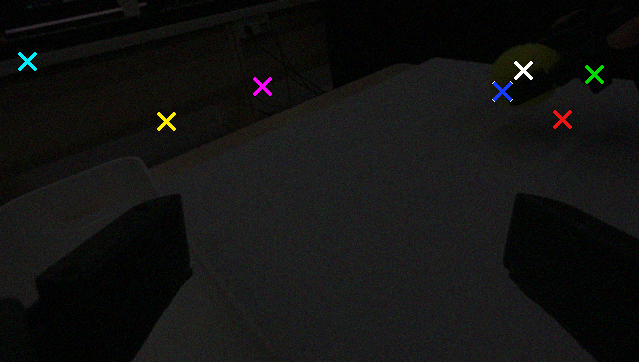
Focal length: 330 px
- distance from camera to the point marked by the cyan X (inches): 48
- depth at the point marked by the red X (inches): 16
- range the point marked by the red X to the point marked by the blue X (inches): 6
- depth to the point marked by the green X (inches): 12
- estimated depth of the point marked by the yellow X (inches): 65
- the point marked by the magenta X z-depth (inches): 75
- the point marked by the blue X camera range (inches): 13
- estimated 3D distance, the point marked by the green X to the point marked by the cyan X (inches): 66
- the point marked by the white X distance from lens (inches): 13
